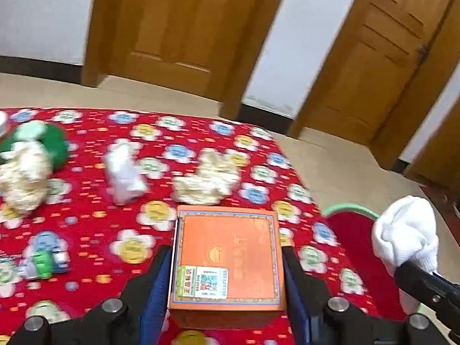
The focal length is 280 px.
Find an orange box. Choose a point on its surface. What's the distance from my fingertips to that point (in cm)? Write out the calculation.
Where the fingertips would meet: at (228, 253), depth ≈ 13.1 cm
Orange box: at (226, 281), depth ≈ 9.9 cm
Forward = object depth - fingertip depth = 9.9 - 13.1 = -3.2 cm
Right of the fingertips ≈ -0.1 cm
Down from the fingertips ≈ 0.2 cm
Straight-line distance = sqrt(forward^2 + right^2 + down^2) = sqrt((-3.2)^2 + (-0.1)^2 + 0.2^2) = 3.2 cm
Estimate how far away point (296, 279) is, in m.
0.092
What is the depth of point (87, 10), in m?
1.156
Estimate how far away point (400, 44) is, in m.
1.526
